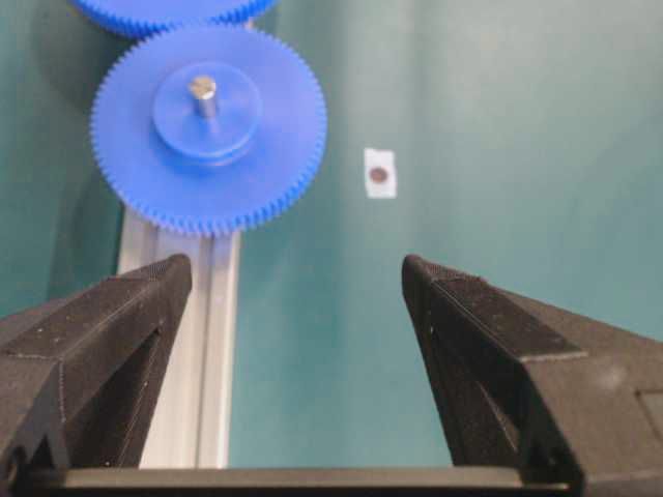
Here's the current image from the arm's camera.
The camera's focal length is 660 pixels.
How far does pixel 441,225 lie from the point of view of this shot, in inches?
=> 15.0 in
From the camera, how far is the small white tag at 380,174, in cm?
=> 39.2 cm
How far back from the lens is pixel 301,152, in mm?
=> 339 mm
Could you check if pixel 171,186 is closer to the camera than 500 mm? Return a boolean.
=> true
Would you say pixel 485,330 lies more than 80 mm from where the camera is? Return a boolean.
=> true
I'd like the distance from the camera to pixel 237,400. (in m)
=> 0.343 m
